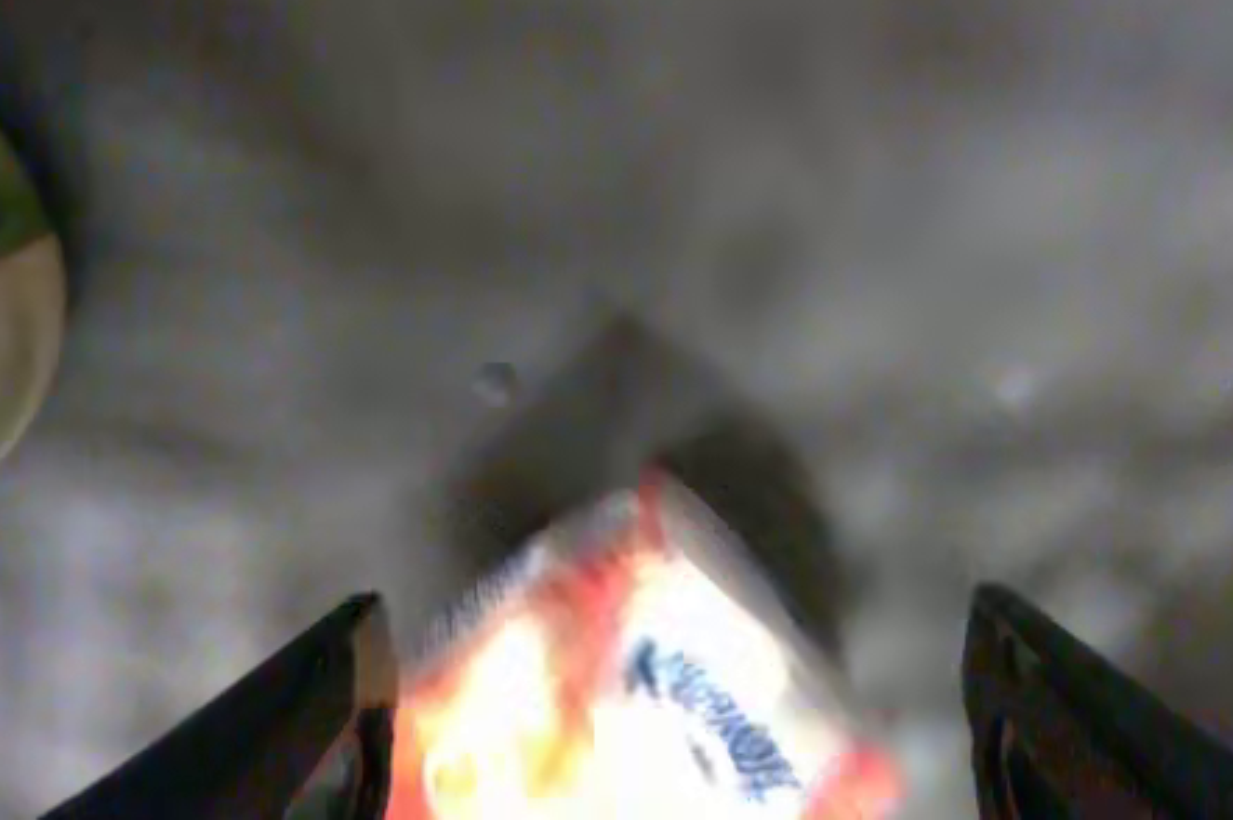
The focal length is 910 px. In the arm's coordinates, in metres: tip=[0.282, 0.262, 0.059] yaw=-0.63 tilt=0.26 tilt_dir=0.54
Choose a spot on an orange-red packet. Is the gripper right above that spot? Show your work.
Orange-red packet: pixel (626, 709)
Going straight down, the gripper lands at: (662, 547)
Offset right in the image ≈ -0.005 m
Offset up in the image ≈ -0.020 m
Image right, in the arm's axes = (cos(yaw), sin(yaw)) = (cos(-0.63), sin(-0.63)) = (0.808, -0.589)
Image up, in the arm's axes = (-sin(yaw), cos(yaw)) = (0.589, 0.808)
Move = offset right * image right + offset up * image up = -0.005 * (0.808, -0.589) + (-0.020) * (0.589, 0.808) = (-0.016, -0.013) m
Goal = tip + move = (0.282, 0.262) + (-0.016, -0.013) = (0.266, 0.249) m
Distance to move = sqrt((-0.016)^2 + (-0.013)^2) = 0.021 m
Lined up (within 0.02 m)? 0.021 >= 0.02, so no
